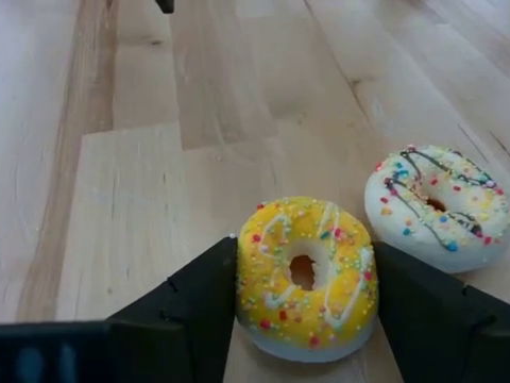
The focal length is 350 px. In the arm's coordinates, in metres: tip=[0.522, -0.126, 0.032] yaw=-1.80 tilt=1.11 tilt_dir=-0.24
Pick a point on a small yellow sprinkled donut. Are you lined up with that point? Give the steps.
Small yellow sprinkled donut: at (306, 279)
Spot straight below the gripper: (309, 254)
Offset right in the image ≈ -0.001 m
Offset up in the image ≈ -0.009 m
Image right, in the arm's axes = (cos(yaw), sin(yaw)) = (cos(-1.80), sin(-1.80)) = (-0.227, -0.974)
Image up, in the arm's axes = (-sin(yaw), cos(yaw)) = (0.974, -0.227)
Move = offset right × image right + offset up × image up = -0.001 × (-0.227, -0.974) + (-0.009) × (0.974, -0.227) = (-0.009, 0.003) m
Target = tip + move = (0.522, -0.126) + (-0.009, 0.003) = (0.513, -0.123) m
Length of the move = √((-0.009)² + 0.003²) = 0.009 m
Lined up (within 0.02 m)? 0.009 < 0.02, so yes
